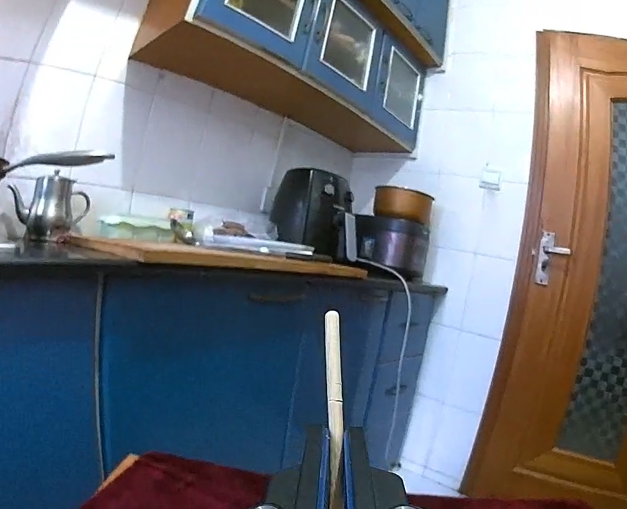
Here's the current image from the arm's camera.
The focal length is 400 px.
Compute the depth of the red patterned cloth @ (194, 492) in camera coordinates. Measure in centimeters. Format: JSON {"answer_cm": 31.1}
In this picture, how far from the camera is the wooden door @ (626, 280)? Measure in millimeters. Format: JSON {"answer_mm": 1012}
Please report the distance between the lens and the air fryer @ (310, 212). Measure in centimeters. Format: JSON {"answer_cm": 115.3}
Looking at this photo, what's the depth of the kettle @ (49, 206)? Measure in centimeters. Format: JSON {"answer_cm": 77.2}
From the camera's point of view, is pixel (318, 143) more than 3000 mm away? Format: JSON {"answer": false}
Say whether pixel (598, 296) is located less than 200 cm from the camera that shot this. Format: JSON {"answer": true}
